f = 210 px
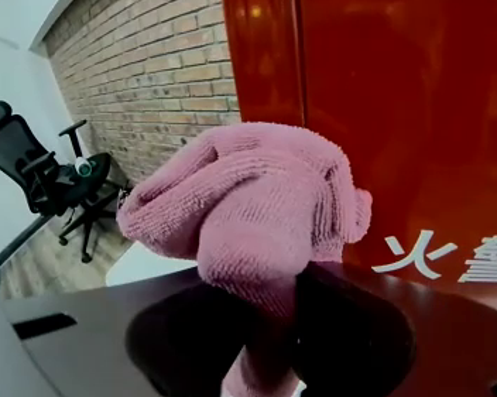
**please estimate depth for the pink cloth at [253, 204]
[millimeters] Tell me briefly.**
Roughly 82mm from the viewpoint.

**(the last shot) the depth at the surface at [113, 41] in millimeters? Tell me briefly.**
I'd estimate 747mm.

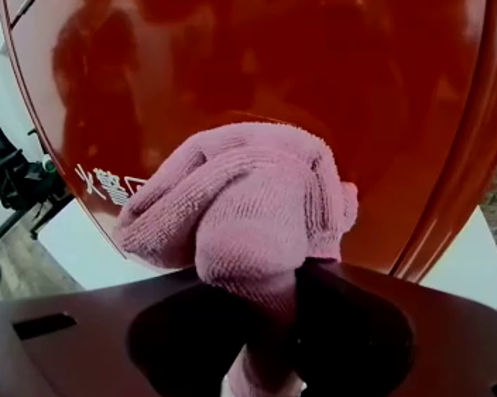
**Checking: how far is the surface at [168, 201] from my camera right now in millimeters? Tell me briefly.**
Close to 89mm.

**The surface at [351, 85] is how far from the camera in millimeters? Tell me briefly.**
About 63mm from the camera.

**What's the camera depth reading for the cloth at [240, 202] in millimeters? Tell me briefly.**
Estimated at 81mm.

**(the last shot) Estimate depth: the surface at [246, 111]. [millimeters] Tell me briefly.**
About 99mm.

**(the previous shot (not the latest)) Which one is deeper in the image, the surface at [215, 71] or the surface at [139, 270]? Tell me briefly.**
The surface at [215, 71] is more distant.

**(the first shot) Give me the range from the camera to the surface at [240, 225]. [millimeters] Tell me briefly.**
Roughly 80mm from the viewpoint.

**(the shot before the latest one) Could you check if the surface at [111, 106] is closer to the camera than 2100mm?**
Yep

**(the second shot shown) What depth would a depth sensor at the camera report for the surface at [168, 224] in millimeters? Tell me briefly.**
The surface at [168, 224] sits about 90mm away.

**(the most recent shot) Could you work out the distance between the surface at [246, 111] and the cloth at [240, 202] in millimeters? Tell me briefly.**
~48mm

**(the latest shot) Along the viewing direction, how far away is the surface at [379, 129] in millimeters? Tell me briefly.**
About 74mm.

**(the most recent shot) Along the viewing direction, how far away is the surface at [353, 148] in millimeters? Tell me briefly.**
The camera is 94mm from the surface at [353, 148].

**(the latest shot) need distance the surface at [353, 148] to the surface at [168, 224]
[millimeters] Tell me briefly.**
Around 91mm, point to point.

